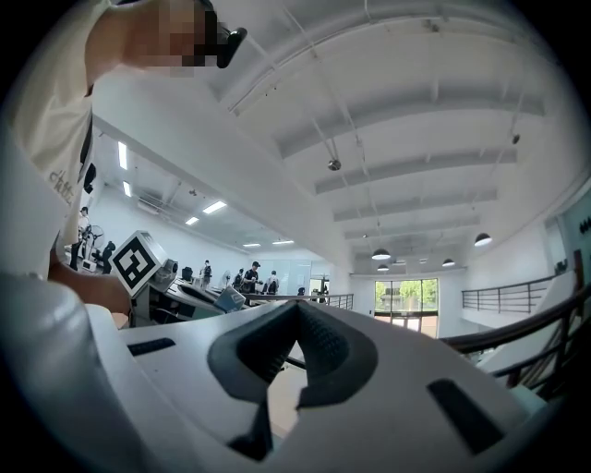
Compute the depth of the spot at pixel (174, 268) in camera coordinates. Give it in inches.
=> Maybe 7.5 in.
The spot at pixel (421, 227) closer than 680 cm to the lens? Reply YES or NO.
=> YES.
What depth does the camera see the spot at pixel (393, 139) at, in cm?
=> Looks like 205.2 cm.
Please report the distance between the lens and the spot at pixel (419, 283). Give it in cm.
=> The camera is 490.7 cm from the spot at pixel (419, 283).
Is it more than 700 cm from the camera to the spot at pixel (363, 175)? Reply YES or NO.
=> NO.
